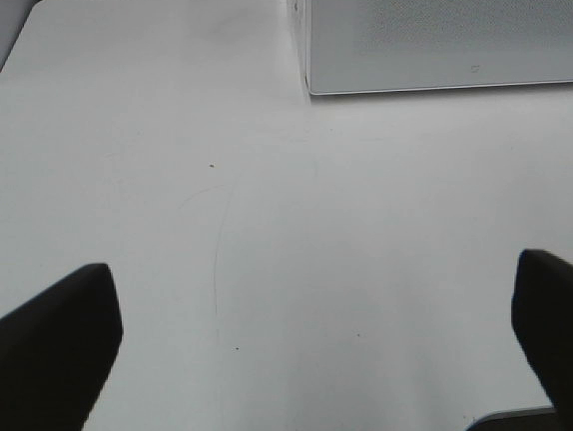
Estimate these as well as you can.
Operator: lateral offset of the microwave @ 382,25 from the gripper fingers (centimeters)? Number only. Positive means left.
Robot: -6.8
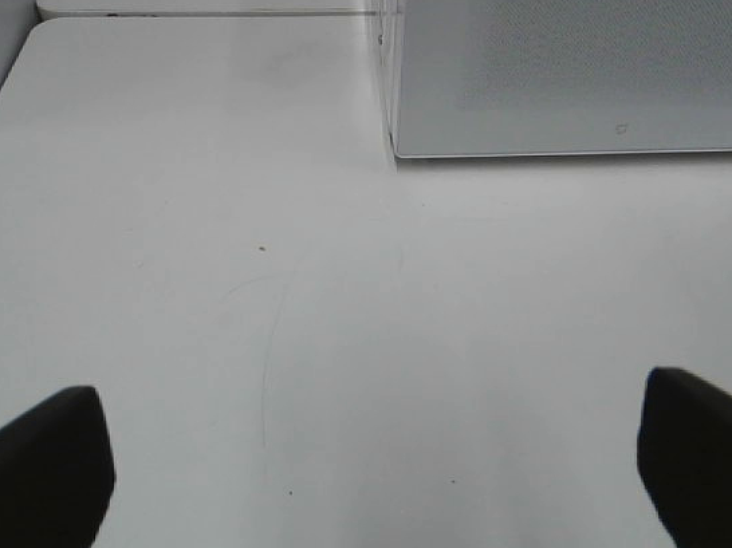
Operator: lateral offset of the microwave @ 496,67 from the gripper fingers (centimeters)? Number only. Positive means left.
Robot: -9.3
